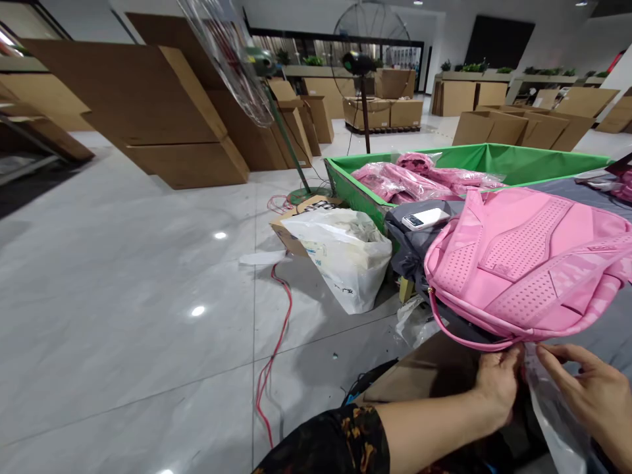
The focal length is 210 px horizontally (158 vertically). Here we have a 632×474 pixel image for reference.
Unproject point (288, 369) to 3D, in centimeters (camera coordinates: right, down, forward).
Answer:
(-10.9, 76.6, 99.5)

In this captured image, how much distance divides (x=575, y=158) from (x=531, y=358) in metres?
2.010

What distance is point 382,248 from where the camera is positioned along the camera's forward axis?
771 mm

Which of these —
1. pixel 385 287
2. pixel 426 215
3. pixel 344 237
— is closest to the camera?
pixel 426 215

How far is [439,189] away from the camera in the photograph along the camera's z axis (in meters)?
1.042

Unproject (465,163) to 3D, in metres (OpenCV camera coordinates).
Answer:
(1.571, -1.086, 1.875)

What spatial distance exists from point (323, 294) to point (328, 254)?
0.457 metres

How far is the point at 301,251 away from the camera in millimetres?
1567

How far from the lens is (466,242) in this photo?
335 millimetres

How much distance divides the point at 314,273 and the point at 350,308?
0.434 meters

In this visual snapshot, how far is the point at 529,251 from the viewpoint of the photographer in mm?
311

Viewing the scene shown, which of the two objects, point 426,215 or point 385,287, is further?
point 385,287

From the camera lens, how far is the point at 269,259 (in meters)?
1.589

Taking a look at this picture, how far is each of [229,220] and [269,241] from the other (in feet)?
1.990

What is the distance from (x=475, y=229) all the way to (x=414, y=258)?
20.4 centimetres

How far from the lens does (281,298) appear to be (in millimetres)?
1304

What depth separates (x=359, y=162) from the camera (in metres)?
1.720

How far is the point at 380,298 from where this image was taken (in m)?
1.098

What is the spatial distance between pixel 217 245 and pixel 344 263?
1.335 m

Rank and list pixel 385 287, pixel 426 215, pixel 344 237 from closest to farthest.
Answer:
pixel 426 215
pixel 344 237
pixel 385 287

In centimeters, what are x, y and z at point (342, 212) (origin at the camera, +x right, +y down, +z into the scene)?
(11.2, -14.2, 92.5)

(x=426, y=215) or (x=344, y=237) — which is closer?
(x=426, y=215)
